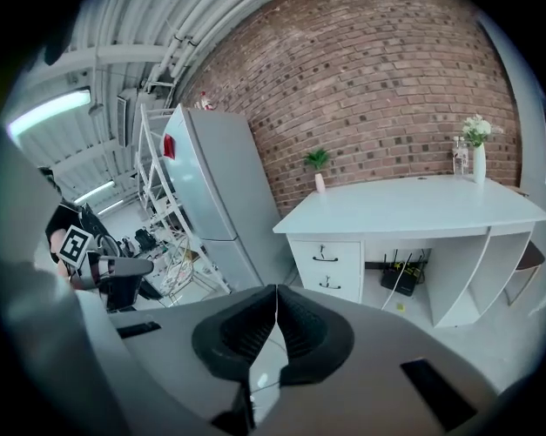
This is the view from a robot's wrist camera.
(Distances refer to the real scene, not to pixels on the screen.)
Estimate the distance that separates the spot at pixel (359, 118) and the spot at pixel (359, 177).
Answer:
0.391 meters
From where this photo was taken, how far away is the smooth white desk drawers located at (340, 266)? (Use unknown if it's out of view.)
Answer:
0.522 meters
